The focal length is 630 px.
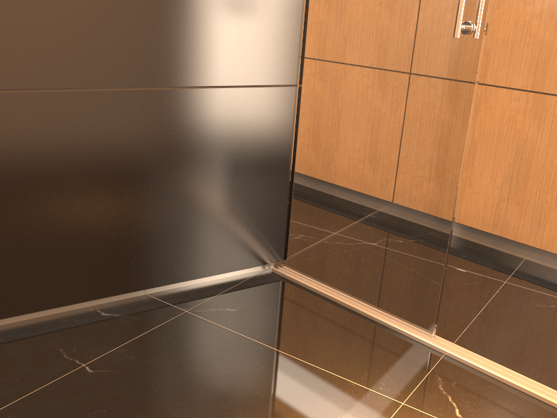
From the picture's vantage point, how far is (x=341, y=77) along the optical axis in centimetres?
268

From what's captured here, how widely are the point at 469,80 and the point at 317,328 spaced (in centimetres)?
116

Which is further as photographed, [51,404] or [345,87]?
[345,87]

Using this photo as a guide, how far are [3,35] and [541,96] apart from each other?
261cm

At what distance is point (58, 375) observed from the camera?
218 centimetres

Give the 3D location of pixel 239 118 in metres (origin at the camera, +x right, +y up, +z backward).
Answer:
(-0.17, 0.40, -2.75)

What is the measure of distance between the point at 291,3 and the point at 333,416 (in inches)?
67.6

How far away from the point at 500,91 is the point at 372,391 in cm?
199

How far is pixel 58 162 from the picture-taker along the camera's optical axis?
2.35m

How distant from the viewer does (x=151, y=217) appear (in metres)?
2.65

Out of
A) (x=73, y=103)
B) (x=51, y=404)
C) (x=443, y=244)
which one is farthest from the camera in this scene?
(x=443, y=244)

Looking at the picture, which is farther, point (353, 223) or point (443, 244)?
point (353, 223)

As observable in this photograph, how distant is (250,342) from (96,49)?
49.9 inches

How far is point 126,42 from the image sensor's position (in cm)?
236

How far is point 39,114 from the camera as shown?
2254 millimetres

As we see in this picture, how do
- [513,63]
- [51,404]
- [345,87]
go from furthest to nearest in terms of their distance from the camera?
[513,63] → [345,87] → [51,404]

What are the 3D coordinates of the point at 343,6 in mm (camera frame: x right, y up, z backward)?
(272, 846, -2611)

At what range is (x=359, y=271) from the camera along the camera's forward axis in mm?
2807

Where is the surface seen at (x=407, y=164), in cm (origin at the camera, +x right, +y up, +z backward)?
(52, 18, -253)

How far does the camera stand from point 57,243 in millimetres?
2441

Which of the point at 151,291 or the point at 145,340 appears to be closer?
the point at 145,340

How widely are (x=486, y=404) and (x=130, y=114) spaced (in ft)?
5.59

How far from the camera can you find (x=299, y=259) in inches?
120
